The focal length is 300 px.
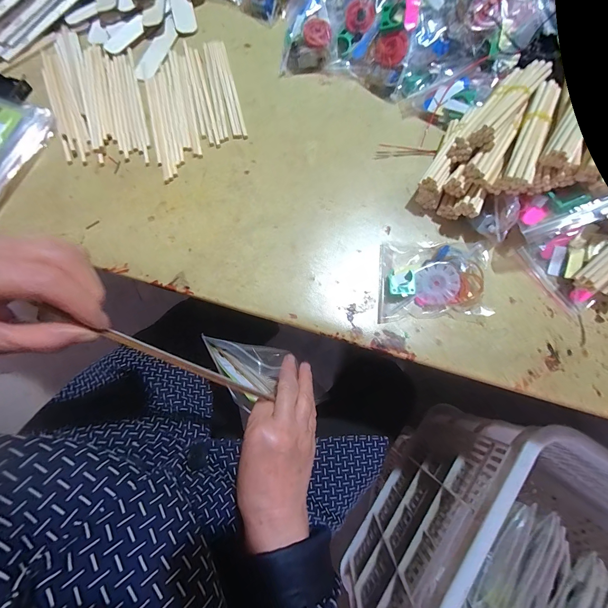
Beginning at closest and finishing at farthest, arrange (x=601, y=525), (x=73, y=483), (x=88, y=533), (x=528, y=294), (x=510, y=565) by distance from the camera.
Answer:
(x=88, y=533) < (x=73, y=483) < (x=528, y=294) < (x=510, y=565) < (x=601, y=525)

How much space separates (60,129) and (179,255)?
0.215 metres

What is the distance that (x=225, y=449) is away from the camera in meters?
0.367

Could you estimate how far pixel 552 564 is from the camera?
43.9 cm

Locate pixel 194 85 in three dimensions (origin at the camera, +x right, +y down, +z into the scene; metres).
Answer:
(-0.132, -0.263, 0.362)

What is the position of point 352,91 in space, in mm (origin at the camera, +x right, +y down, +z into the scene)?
(58, -254, 359)

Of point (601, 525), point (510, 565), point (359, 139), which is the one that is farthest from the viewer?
point (601, 525)

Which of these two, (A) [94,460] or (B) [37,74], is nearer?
(A) [94,460]

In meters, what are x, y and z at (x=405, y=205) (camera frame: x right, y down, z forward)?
(0.107, -0.105, 0.319)

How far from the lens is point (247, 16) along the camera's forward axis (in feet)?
1.279

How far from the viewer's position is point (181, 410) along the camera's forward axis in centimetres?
38.5

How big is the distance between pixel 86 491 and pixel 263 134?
366 millimetres

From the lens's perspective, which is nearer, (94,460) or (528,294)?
(94,460)

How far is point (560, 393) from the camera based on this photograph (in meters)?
0.269

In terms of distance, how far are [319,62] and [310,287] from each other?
0.919 feet

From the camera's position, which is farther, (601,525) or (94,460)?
(601,525)

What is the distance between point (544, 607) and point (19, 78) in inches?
39.13

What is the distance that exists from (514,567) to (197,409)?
0.490m

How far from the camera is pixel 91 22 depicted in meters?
0.388

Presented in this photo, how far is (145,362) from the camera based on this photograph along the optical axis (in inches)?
17.25

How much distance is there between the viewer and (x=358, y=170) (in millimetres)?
333

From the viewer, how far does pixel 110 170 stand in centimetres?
34.1

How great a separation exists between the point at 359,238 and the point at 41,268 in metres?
0.255
